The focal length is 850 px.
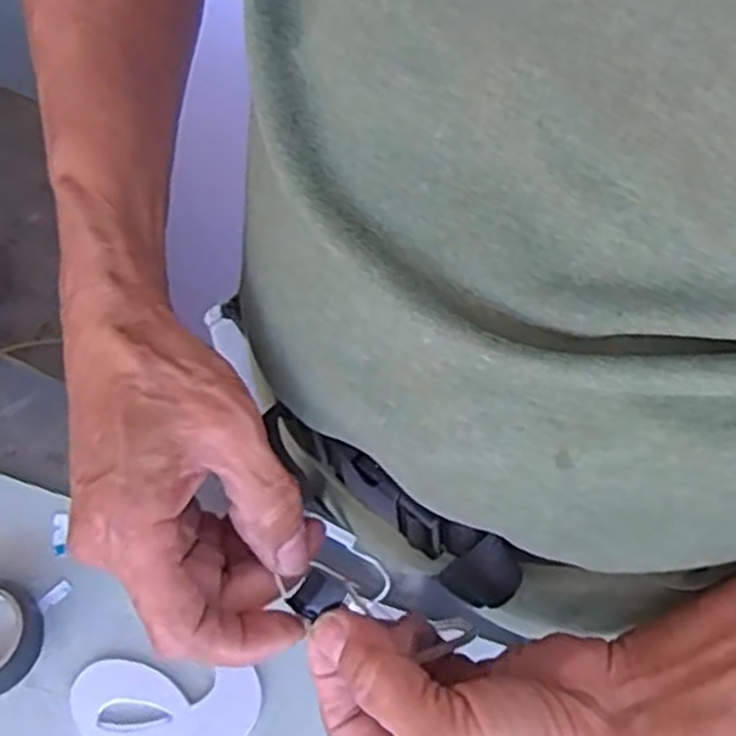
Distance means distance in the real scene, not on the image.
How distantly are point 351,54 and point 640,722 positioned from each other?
0.760 feet

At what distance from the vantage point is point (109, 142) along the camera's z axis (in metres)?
0.329

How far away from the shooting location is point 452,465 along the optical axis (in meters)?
0.283

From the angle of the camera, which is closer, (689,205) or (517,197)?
(689,205)

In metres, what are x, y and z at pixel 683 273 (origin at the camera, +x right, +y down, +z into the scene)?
(0.092, -0.027, 0.242)

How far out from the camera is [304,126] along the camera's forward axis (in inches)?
11.31

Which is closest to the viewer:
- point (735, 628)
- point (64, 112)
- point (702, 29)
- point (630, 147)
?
point (702, 29)

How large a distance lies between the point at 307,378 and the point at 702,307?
13.9 cm

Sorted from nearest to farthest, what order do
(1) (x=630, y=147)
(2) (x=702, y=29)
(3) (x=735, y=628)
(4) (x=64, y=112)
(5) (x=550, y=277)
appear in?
(2) (x=702, y=29), (1) (x=630, y=147), (5) (x=550, y=277), (3) (x=735, y=628), (4) (x=64, y=112)

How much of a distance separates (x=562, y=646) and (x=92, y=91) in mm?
272

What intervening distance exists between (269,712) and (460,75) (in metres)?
0.325

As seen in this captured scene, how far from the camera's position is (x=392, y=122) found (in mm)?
270

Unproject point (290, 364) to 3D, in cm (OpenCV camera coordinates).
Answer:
(-2.9, -0.1, 31.9)

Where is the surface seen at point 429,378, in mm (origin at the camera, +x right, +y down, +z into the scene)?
(20, 3, 279)

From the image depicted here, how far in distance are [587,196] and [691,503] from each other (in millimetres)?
108

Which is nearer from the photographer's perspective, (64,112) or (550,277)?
(550,277)

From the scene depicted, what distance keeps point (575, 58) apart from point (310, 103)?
10.5 cm

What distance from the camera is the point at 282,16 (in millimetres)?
295

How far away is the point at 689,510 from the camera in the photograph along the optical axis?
27.6 cm

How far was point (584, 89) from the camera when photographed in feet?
0.724

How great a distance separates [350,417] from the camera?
301mm

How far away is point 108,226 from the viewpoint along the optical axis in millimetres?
320
